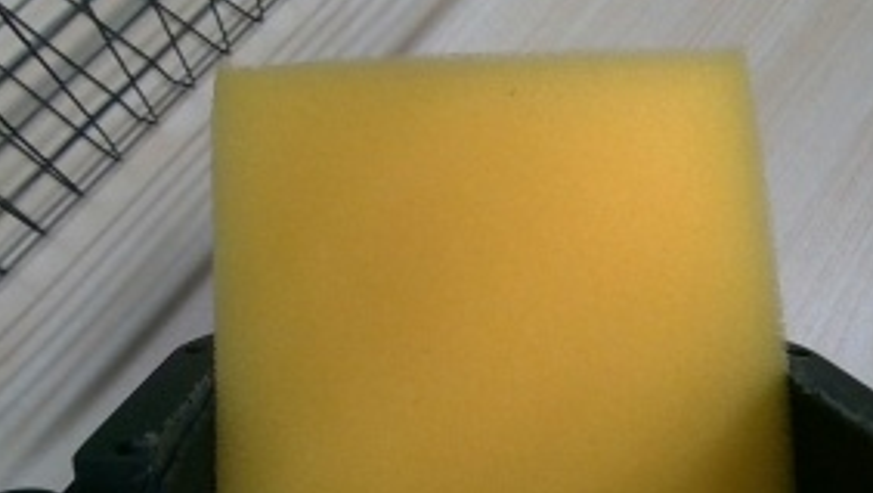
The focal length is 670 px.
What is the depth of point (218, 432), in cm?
7.8
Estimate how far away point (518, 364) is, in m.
0.08
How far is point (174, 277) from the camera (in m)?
0.17
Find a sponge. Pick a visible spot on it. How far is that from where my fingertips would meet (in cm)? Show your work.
Where the fingertips would meet: at (484, 370), depth ~ 11.4 cm
Sponge: at (490, 373), depth ~ 7.6 cm
Ahead = object depth - fingertip depth = 7.6 - 11.4 = -3.8 cm
Right of the fingertips ~ -0.2 cm
Down from the fingertips ~ -0.2 cm
Total distance = sqrt(ahead**2 + right**2 + down**2) = sqrt((-3.8)**2 + (-0.2)**2 + (-0.2)**2) = 3.8 cm
